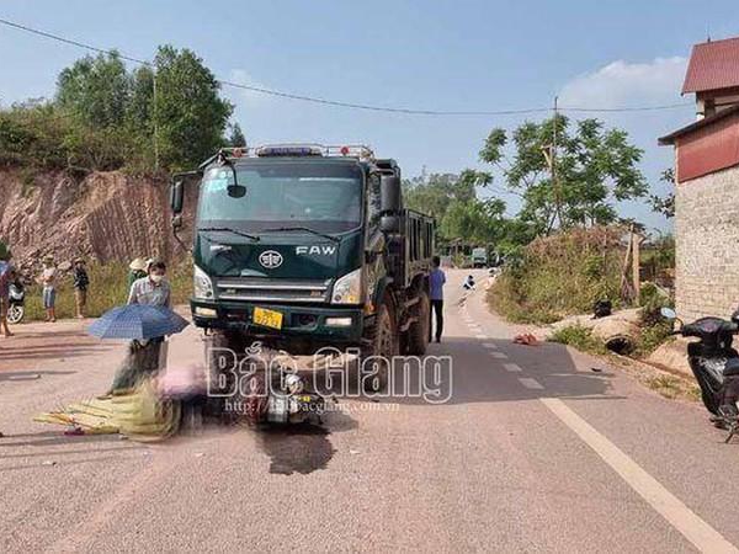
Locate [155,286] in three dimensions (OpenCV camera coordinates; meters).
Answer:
(-2.34, 0.10, 7.30)

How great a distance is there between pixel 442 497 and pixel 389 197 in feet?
12.0

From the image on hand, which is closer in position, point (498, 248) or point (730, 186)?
point (730, 186)

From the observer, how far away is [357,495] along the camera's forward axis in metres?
4.39

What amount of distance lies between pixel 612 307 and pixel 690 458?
13.3 metres

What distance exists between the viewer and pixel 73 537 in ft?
11.7

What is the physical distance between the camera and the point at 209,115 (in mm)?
34517

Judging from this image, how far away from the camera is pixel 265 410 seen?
6003 millimetres

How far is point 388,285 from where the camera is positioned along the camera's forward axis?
8.18 m

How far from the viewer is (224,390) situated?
663 cm

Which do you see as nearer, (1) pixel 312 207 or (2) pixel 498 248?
(1) pixel 312 207

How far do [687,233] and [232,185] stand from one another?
9.62m

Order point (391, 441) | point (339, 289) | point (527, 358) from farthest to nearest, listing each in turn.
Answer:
point (527, 358) > point (339, 289) > point (391, 441)

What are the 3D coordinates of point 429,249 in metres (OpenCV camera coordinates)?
(1.07, -0.50, 12.33)

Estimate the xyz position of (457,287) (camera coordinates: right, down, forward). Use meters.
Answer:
(4.46, 0.53, 34.91)

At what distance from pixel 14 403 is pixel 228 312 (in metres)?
2.45

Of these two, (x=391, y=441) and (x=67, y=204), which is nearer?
(x=391, y=441)

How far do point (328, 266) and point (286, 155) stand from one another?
167 cm

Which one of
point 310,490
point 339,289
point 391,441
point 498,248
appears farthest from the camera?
point 498,248

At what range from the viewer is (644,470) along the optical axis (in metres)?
5.10

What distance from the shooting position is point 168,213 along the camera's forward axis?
3341cm

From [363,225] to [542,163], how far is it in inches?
981

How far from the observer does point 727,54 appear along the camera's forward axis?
26.3m
